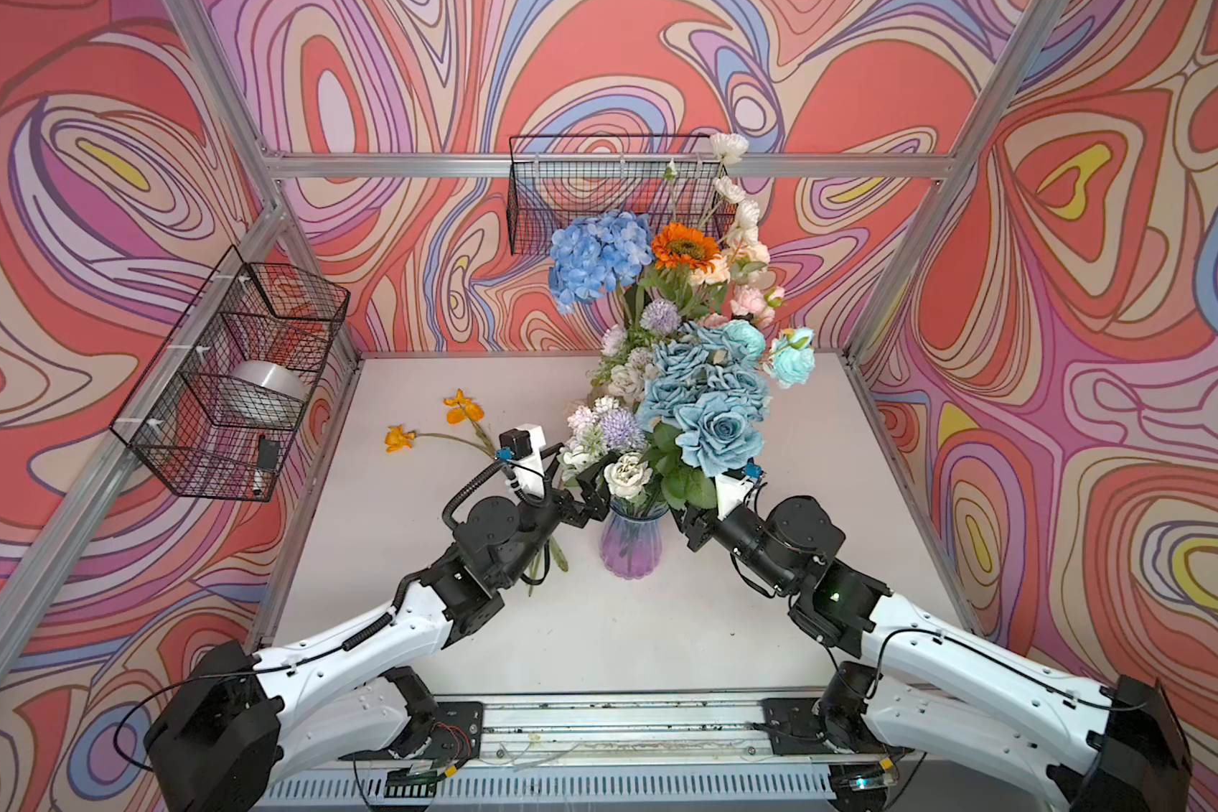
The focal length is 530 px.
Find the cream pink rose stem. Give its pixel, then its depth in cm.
(750, 260), 85.0 cm
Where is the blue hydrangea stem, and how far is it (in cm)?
(587, 260), 72.6 cm
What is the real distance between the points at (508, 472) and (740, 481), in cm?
26.6
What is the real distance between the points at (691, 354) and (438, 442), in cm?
62.5
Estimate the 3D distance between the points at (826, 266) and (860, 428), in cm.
35.3
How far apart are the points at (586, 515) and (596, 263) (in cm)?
33.8
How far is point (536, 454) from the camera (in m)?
0.637
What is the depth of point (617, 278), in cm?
74.1
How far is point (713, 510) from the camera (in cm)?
62.5
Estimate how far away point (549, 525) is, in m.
0.653
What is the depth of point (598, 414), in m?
0.728
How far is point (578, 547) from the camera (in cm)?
92.0
